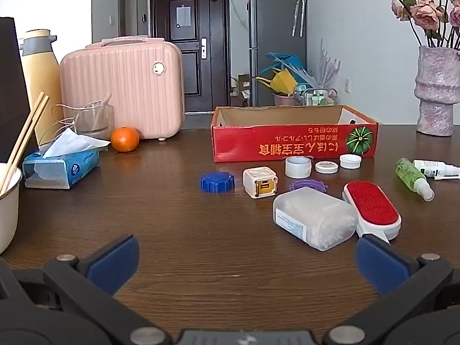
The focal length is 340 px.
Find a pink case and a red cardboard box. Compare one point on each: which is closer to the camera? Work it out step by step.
Pink case: at (140, 70), depth ≈ 74.7 cm
Red cardboard box: at (251, 134), depth ≈ 63.8 cm
Comparison: 63.8 < 74.7
Closer: red cardboard box
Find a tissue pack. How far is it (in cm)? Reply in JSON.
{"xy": [64, 171], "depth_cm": 51.5}
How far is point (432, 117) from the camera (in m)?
0.826
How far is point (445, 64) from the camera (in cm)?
76.2
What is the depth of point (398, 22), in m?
1.395
